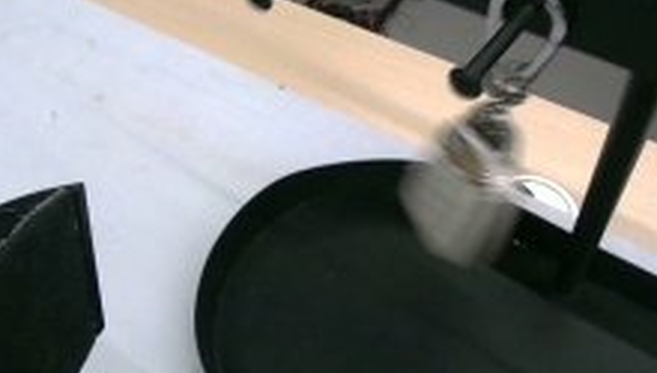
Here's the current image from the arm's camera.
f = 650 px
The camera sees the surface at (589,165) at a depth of 37 centimeters.
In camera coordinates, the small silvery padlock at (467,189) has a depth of 23 centimeters.
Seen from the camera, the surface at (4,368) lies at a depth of 7 centimeters.
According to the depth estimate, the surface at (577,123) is 39 centimeters from the camera.
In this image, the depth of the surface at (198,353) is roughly 29 centimeters.
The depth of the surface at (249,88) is 41 centimeters.
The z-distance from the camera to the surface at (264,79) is 42 centimeters.
